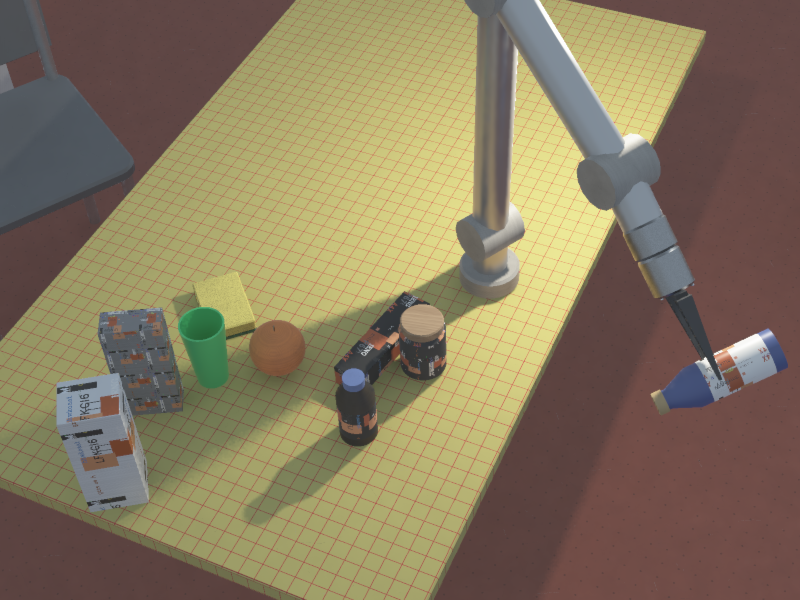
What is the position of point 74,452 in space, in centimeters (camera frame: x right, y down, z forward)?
(-40.9, 19.2, 159.7)

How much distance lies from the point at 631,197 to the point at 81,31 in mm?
2708

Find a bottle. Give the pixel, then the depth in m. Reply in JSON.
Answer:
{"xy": [356, 409], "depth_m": 1.691}

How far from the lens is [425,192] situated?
2096 mm

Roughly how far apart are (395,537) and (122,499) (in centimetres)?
36.7

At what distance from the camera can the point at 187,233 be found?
2052 millimetres

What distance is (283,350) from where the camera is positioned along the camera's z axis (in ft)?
5.88

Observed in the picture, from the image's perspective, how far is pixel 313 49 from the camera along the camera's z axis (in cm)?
237.4

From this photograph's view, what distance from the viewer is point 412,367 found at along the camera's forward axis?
180.3 centimetres

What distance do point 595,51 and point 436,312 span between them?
0.79 meters

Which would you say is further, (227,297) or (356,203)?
(356,203)

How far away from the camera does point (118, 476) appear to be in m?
1.65

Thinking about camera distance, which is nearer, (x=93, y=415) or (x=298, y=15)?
(x=93, y=415)

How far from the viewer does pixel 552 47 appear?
1.53 m

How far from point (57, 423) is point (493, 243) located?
2.198 ft

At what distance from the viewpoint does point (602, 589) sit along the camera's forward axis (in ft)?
8.21

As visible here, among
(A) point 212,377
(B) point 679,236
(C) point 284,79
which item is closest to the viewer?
(A) point 212,377

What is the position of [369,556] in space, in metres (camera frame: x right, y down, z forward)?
(-0.039, 0.330, 1.633)
